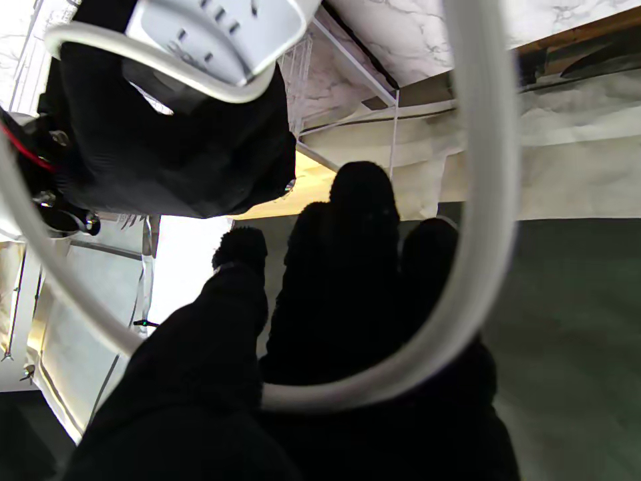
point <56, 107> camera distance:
19 cm.
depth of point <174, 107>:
18 cm.
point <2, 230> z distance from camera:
20 cm.
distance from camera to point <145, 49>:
15 cm.
